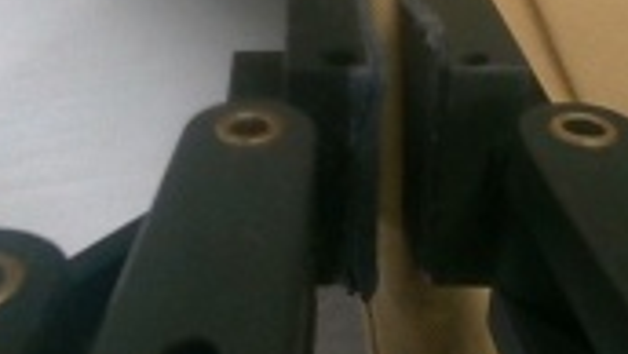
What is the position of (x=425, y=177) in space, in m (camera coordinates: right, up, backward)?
(0.013, 0.000, -0.090)

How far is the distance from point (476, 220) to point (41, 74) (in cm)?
7.2

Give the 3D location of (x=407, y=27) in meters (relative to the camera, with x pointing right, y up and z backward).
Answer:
(0.012, 0.019, -0.099)

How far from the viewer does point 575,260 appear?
0.07 meters

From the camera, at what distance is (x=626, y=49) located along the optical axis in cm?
13.2

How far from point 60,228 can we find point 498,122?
0.218ft

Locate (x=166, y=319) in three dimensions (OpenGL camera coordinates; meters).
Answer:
(-0.011, -0.010, -0.059)

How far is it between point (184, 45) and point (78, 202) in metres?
0.03

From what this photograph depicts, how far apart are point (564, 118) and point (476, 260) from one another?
2.1 cm

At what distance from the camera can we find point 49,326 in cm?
6.3

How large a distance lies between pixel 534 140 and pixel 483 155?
0.01 m

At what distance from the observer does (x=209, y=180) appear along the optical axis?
0.239ft

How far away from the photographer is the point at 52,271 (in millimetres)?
67

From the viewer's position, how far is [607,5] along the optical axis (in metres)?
0.14

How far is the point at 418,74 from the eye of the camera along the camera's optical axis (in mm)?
93

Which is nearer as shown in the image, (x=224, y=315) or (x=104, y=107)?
(x=224, y=315)

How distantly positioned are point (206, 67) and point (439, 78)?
0.05 meters

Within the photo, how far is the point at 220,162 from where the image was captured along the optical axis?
0.07m

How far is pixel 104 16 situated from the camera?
0.418ft
